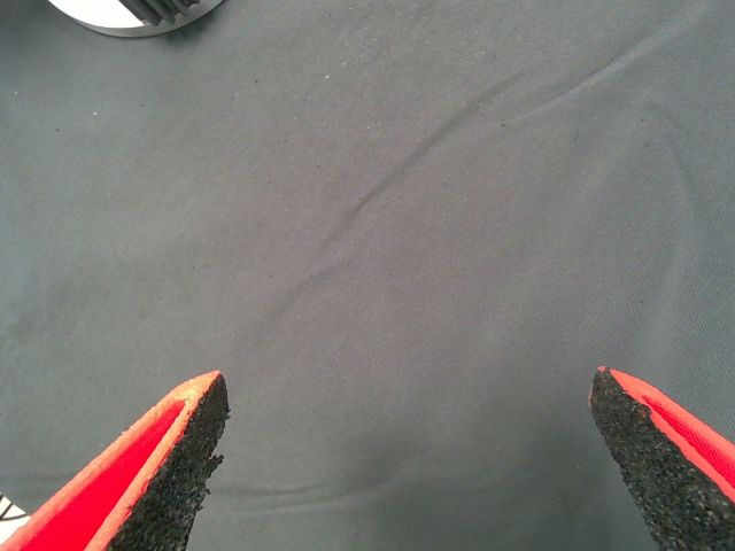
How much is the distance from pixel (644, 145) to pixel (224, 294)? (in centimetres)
Approximately 19 cm
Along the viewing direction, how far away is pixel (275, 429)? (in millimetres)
Approximately 198 mm
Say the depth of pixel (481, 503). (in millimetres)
Approximately 186 mm
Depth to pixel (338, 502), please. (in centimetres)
Approximately 19 cm
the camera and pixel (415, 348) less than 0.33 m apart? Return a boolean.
True
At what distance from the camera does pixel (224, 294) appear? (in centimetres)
Approximately 20 cm
